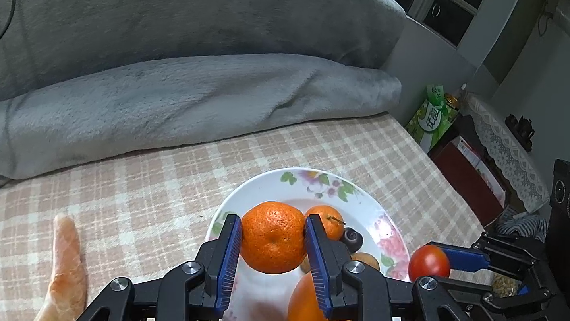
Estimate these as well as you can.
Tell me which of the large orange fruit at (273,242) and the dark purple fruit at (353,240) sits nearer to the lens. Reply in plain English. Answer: The large orange fruit is closer to the camera.
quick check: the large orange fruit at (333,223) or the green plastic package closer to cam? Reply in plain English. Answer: Pretty sure it's the large orange fruit.
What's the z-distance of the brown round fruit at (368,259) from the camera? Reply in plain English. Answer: Maybe 18.3 cm.
